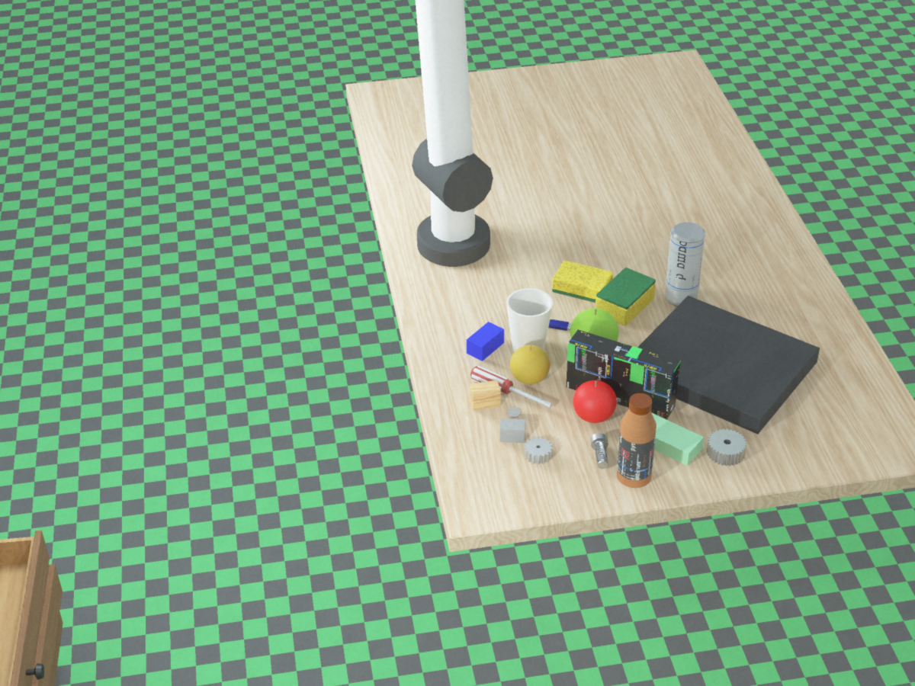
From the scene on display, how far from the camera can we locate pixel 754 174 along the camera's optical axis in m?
2.631

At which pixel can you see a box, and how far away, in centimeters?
(623, 370), 211.5 centimeters

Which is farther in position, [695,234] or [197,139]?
[197,139]

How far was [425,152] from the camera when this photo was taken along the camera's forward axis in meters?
2.364

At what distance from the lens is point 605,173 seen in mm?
2639

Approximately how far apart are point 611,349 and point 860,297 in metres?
1.873

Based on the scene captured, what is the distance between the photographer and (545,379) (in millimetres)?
2204

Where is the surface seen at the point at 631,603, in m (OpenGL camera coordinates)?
(0.360, -0.538, -3.019)

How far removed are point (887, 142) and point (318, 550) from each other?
226.2 centimetres

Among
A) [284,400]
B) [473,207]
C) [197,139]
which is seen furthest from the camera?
[197,139]

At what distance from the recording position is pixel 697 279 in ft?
7.563

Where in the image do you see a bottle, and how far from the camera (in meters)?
(637, 443), 1.972 meters

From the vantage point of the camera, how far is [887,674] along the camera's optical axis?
2870 millimetres

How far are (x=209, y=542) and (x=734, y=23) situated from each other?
109.71 inches

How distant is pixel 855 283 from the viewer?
384.2 cm

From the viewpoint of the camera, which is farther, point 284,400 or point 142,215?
point 142,215

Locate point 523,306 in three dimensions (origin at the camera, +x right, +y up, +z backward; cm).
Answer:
(10.1, 5.7, -224.5)

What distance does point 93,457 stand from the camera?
11.072 feet

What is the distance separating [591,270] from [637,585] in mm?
943
